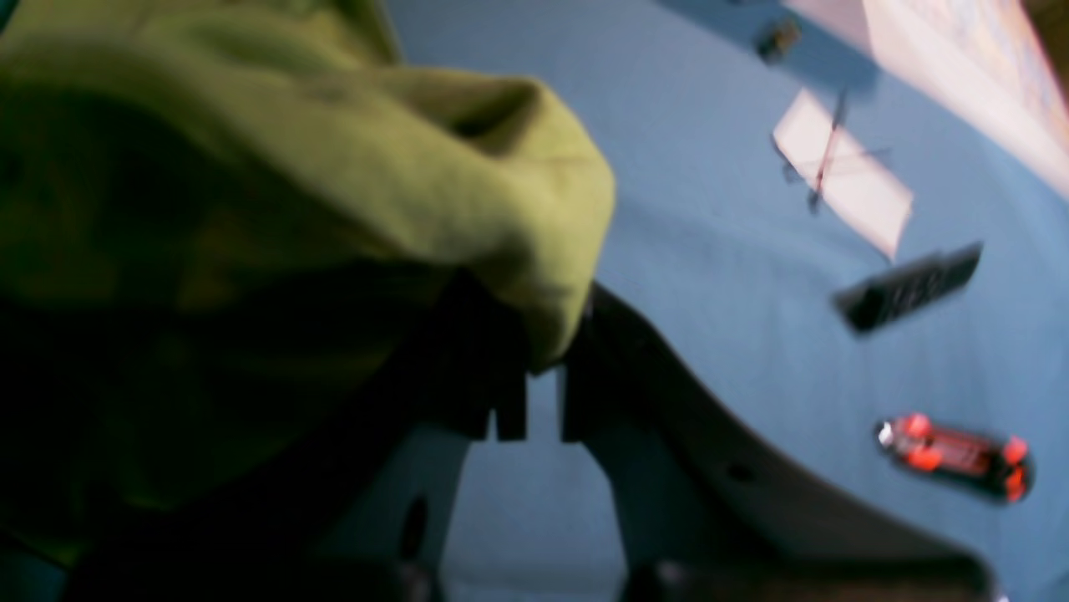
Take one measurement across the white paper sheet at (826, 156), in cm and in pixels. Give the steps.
True span ≈ 14.4 cm
Opposite edges: (783, 114), (902, 230)
Apparent span = sqrt((902 - 783)^2 + (230 - 114)^2) = 166 px
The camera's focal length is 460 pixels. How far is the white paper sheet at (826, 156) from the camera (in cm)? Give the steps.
Depth = focal length * true span / apparent span = 460 * 14.4 / 166 = 39.9 cm
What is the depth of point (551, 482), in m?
0.219
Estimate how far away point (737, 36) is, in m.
0.384
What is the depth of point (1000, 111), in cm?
54.6
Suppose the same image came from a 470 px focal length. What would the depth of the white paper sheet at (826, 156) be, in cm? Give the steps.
Depth = focal length * true span / apparent span = 470 * 14.4 / 166 = 40.8 cm
